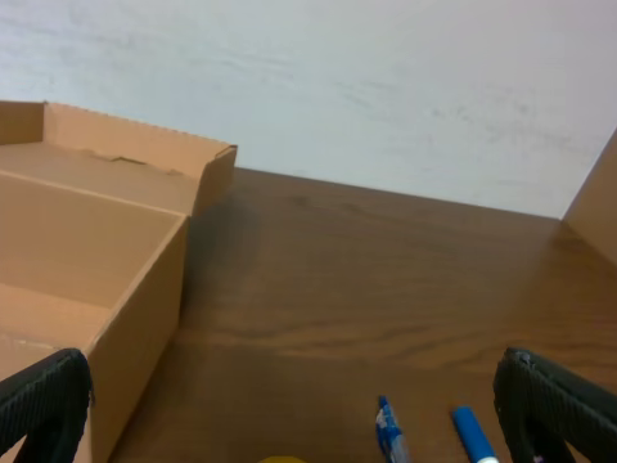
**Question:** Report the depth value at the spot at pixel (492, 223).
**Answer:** ~646mm

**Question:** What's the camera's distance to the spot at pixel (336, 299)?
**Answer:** ~403mm

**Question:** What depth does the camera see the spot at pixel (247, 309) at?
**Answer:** ~362mm

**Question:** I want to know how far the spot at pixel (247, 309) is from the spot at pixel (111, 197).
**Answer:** ~148mm

